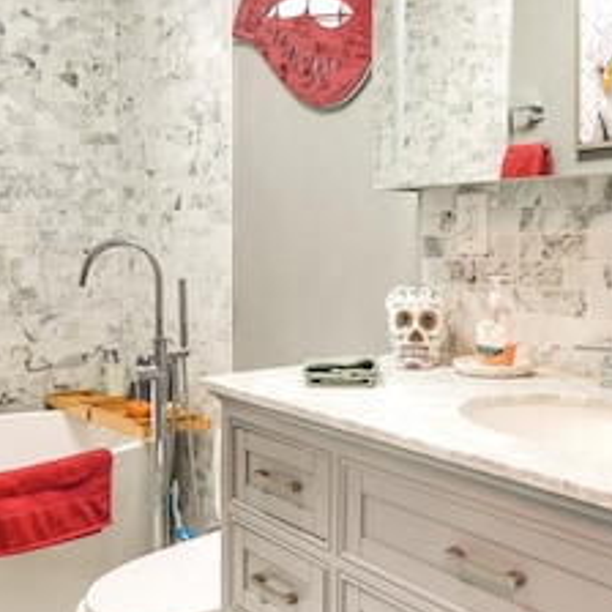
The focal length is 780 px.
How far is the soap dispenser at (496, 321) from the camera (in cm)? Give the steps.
Edges: (495, 275), (495, 367)
True size ≈ 19.1 cm
Size in pixels = 367 - 275 = 92 px
Depth = focal length * true size / size in pixels = 780 * 19.1 / 92 = 161.9 cm
